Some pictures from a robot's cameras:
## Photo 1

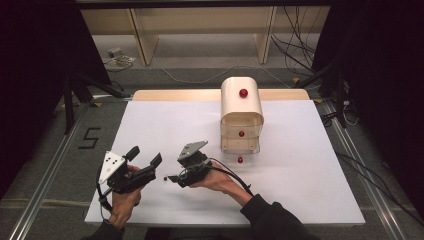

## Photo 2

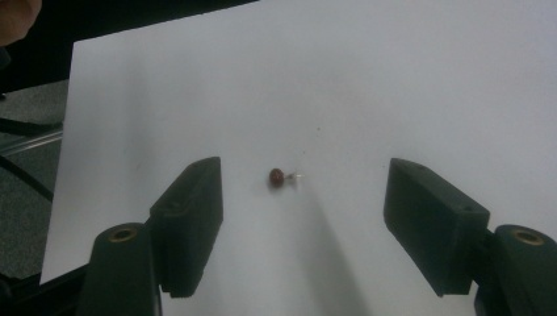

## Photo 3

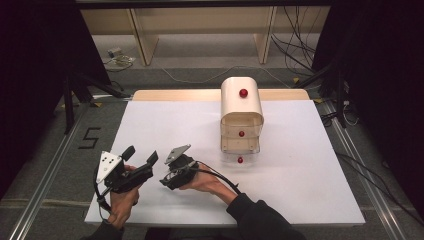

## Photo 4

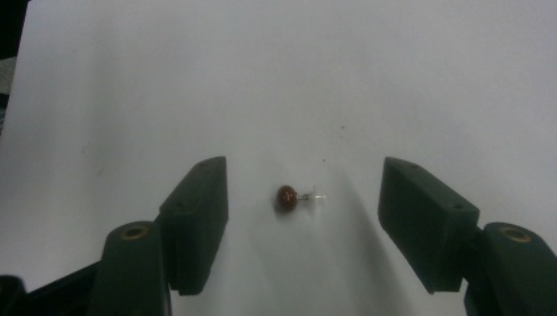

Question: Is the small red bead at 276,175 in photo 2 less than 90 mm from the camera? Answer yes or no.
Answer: No.

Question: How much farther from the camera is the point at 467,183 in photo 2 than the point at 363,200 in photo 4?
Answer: 37 mm.

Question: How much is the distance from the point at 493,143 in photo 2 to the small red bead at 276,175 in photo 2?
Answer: 137 mm.

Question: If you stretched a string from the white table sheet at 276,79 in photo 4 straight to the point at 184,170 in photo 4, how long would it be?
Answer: 73 mm.

